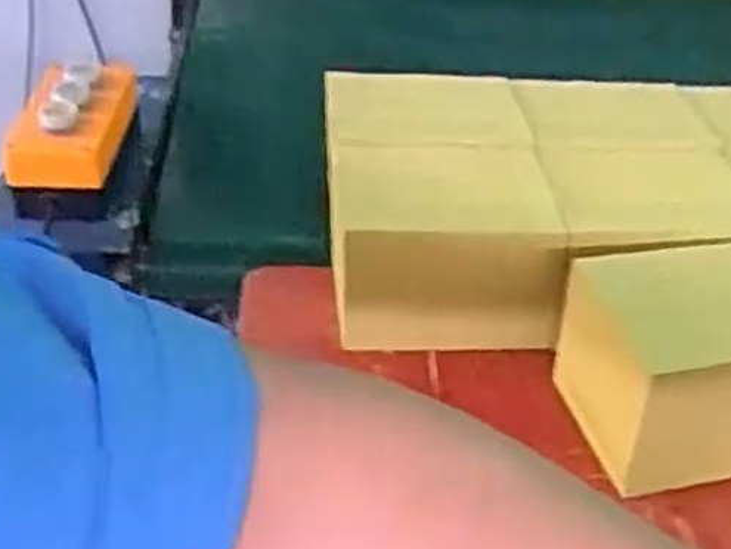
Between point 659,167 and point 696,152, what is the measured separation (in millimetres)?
37

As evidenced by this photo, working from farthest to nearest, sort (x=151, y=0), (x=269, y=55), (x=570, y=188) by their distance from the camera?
(x=151, y=0) > (x=269, y=55) > (x=570, y=188)

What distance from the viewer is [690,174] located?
0.780m

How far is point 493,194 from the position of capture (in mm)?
726

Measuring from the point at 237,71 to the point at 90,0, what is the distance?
14.18 inches

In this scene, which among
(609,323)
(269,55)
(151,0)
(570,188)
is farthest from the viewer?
(151,0)

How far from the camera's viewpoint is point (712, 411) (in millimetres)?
604

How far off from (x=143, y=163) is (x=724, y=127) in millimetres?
501

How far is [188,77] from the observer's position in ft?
3.334

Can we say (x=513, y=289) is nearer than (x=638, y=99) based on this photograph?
Yes

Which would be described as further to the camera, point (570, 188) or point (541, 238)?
point (570, 188)

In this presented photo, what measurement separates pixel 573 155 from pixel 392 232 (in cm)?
18.1

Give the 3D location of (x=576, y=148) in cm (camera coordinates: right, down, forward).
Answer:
(16.9, -10.1, 78.2)

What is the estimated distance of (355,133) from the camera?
0.783 metres

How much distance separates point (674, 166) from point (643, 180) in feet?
0.104

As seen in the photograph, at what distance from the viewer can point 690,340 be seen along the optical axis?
68.8cm

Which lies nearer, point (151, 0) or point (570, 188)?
point (570, 188)

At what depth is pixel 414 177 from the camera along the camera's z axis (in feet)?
2.456

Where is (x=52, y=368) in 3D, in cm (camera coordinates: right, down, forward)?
(-7.4, 2.2, 24.6)

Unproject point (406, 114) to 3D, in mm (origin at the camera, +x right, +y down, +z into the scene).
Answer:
(33, -129, 794)

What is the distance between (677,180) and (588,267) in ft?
0.518

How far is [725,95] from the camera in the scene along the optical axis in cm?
86.5

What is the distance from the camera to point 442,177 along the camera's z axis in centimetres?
75.0
